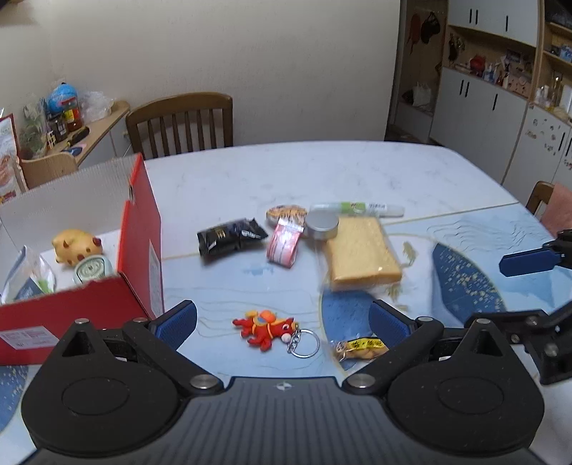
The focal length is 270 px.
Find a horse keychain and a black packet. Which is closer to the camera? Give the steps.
Horse keychain: pixel (263, 325), depth ≈ 23.2 cm
Black packet: pixel (229, 236), depth ≈ 30.4 cm
Comparison: 23.2 < 30.4
Closer to the camera: horse keychain
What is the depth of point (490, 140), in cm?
160.3
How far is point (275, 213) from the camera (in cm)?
33.6
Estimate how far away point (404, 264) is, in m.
0.31
